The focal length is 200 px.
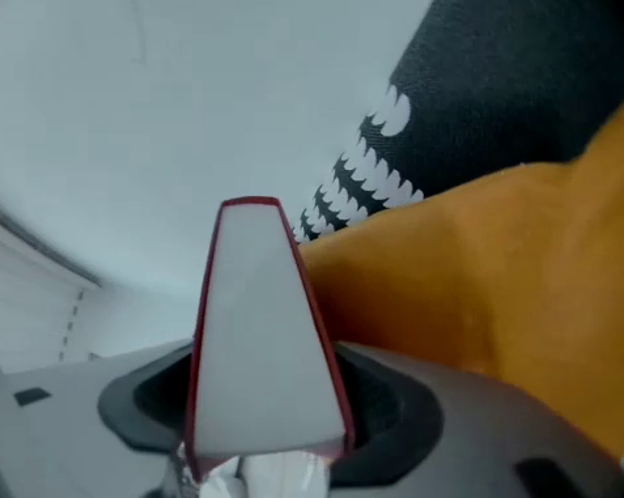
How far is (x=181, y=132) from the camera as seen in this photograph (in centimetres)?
23.7

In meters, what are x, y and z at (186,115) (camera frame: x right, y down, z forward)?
(-0.171, -0.197, 0.215)

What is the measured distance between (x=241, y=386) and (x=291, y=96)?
0.282 metres

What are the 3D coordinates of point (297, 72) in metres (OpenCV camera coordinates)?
(-0.006, -0.203, 0.185)

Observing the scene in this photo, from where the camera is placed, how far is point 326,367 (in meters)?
0.070

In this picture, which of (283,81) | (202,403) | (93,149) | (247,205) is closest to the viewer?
(202,403)

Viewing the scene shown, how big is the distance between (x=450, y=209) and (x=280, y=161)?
10.24 inches

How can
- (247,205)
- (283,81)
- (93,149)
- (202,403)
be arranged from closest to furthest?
1. (202,403)
2. (247,205)
3. (283,81)
4. (93,149)

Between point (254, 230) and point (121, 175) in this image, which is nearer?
point (254, 230)

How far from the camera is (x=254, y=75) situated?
0.183m

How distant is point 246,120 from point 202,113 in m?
0.066

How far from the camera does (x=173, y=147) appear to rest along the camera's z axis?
257 mm

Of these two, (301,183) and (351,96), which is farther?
(301,183)

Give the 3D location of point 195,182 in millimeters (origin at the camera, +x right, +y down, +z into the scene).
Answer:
(-217, -131, 323)

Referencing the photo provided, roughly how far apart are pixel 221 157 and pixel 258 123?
89mm

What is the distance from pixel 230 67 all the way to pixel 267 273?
0.249 meters

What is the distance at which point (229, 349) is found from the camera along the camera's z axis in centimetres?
6.5

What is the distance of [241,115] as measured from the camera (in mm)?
228

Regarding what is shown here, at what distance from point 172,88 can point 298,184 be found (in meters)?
0.243

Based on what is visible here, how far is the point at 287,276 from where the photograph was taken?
0.309 ft

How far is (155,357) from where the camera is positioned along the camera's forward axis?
56 millimetres

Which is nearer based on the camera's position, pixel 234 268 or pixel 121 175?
pixel 234 268

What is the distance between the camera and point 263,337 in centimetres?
7.2
